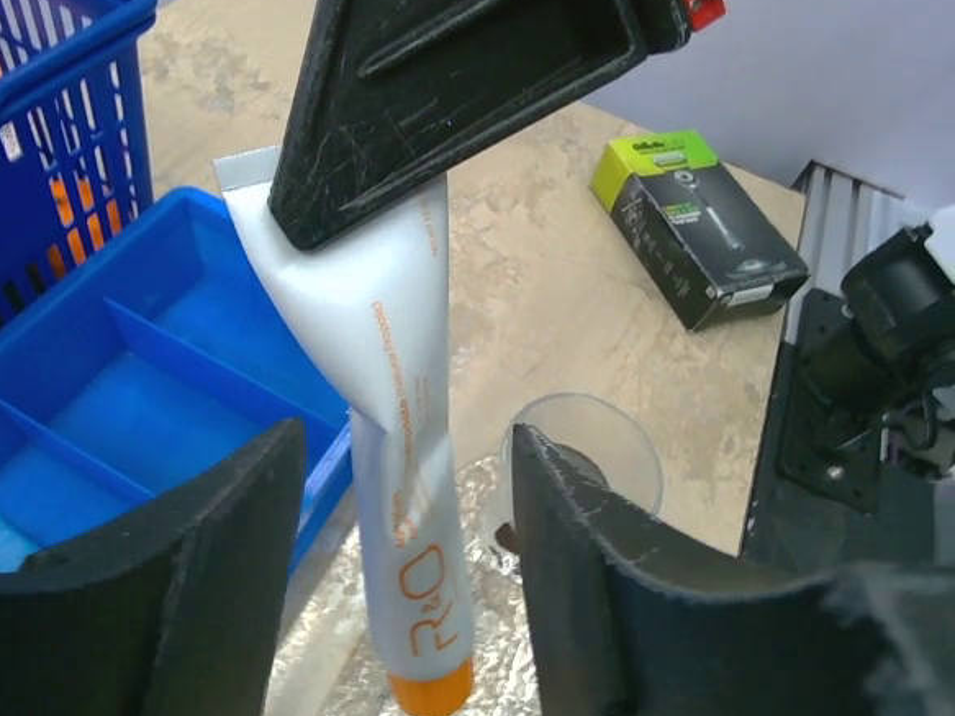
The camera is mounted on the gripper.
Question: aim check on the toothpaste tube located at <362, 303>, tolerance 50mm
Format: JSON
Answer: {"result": true}

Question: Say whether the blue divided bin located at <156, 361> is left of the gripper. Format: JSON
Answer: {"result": true}

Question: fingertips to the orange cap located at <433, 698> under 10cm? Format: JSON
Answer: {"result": true}

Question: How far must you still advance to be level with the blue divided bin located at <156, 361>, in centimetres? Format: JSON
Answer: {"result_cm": 19}

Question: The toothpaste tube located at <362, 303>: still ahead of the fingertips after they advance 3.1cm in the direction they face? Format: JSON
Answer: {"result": false}

